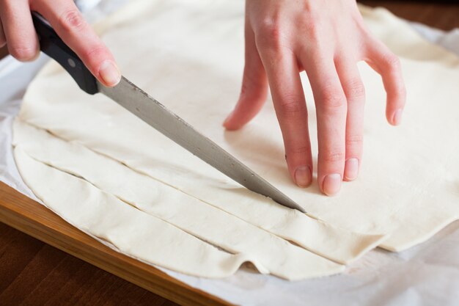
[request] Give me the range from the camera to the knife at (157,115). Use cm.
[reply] Somewhere near 51.5 cm.
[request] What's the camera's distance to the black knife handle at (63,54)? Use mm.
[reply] 526 mm or so.
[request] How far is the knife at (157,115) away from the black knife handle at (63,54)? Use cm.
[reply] 7.4 cm or so.
